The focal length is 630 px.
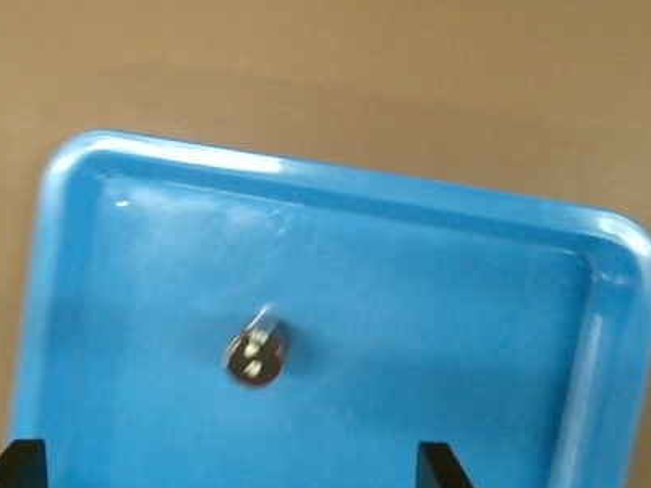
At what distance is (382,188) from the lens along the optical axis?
13.08 inches

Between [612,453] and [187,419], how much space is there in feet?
0.772

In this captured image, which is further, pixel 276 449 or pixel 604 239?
pixel 276 449

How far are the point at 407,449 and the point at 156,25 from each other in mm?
288

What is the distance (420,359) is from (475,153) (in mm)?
121

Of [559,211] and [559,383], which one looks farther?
[559,383]

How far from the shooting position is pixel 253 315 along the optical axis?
0.369 meters

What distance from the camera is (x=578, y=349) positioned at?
362mm

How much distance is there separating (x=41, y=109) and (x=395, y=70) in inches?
8.33

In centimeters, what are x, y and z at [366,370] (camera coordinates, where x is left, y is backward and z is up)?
(-2.3, -36.8, -7.3)

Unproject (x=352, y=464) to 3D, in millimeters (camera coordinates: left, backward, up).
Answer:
(-15, -372, -129)

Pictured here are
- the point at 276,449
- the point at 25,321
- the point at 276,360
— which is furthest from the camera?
the point at 276,449

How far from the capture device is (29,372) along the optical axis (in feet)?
1.141

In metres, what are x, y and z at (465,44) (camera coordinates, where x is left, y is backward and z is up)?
(-0.077, -0.355, 0.111)

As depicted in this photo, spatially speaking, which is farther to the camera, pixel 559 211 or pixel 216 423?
pixel 216 423

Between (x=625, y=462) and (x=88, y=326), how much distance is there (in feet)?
1.009

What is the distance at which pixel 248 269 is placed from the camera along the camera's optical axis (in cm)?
36.6

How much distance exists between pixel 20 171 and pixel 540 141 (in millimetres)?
304

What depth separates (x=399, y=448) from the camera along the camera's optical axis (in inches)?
14.58

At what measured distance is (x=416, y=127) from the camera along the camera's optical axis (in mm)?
359

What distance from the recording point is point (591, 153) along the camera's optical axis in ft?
1.169

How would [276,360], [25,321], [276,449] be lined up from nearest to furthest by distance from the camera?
[276,360] < [25,321] < [276,449]

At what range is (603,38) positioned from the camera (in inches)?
13.86
